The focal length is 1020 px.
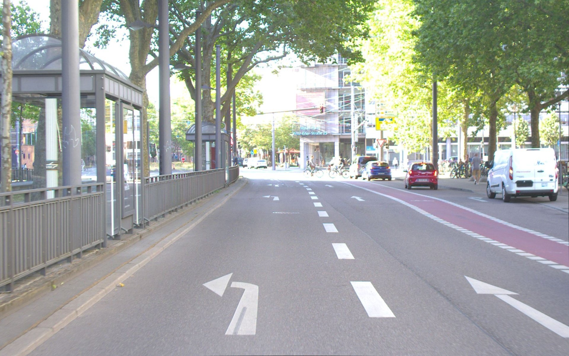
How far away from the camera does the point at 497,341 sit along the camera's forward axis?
8.96 meters

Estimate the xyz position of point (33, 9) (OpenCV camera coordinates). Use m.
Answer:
(-16.24, -10.68, 66.12)

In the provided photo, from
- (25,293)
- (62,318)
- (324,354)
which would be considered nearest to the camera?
(324,354)

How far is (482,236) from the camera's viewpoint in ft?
71.5

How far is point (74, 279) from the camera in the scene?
1154 cm

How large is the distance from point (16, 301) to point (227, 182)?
33685 mm

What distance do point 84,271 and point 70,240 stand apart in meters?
0.44

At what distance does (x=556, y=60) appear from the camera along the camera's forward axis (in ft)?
135

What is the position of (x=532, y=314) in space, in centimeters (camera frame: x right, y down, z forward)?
(261, 145, 1058)

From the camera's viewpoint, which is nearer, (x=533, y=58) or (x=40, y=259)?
(x=40, y=259)

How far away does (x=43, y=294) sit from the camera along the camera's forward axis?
403 inches

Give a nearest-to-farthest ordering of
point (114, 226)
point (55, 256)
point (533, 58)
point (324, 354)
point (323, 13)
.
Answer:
point (324, 354)
point (55, 256)
point (114, 226)
point (323, 13)
point (533, 58)

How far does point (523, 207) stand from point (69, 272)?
25028 millimetres

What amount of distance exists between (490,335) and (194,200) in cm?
1926

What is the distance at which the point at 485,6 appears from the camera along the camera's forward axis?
4348 centimetres

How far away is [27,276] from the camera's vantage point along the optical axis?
1010 centimetres

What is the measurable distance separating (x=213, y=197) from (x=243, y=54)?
30.4 meters

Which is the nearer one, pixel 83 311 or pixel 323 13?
pixel 83 311

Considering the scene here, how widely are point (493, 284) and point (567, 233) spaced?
10469mm

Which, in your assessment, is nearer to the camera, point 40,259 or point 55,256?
point 40,259

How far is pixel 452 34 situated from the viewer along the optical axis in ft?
154

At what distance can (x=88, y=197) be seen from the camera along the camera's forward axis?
13277mm

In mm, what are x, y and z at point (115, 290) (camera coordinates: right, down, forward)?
(-1897, 1306, 11517)
